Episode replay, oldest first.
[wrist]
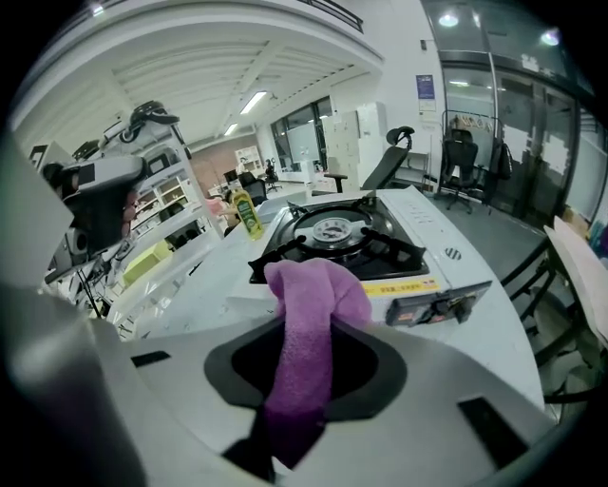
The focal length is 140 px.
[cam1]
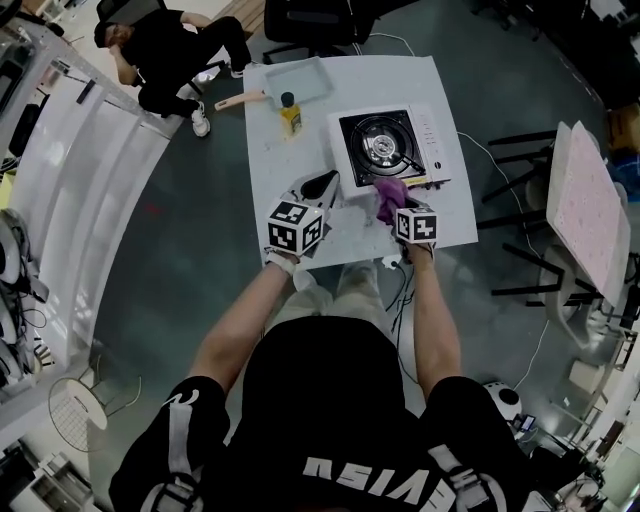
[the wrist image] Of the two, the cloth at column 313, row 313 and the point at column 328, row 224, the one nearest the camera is the cloth at column 313, row 313.
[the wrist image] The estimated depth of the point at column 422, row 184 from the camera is 208 centimetres.
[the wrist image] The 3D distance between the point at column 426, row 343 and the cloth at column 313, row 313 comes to 17 centimetres.
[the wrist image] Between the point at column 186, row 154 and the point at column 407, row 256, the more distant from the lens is the point at column 186, row 154.
